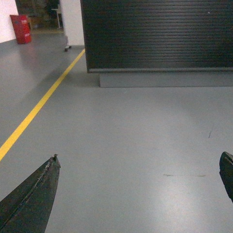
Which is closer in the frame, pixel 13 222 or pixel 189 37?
pixel 13 222

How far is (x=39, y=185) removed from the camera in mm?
79

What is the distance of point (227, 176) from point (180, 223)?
68.2 centimetres

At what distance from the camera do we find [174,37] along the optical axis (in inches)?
60.55

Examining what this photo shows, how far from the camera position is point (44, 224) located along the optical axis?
8.5 cm

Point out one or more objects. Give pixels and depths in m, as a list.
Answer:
- checkout [170,34]: 1.527 m

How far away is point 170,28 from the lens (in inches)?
59.27

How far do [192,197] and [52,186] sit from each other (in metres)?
0.775

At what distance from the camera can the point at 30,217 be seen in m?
0.074

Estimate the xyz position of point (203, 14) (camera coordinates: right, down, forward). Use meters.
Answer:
(0.642, -0.756, 1.443)

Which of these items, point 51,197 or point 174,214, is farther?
point 174,214

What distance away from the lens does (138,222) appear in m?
0.666

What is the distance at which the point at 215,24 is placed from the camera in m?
1.461

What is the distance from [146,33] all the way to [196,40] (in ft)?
1.310

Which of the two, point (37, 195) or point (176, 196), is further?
point (176, 196)

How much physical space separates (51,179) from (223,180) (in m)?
0.082

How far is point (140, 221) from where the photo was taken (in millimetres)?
668

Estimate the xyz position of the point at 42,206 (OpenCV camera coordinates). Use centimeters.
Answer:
(-3.1, 3.8, 8.1)
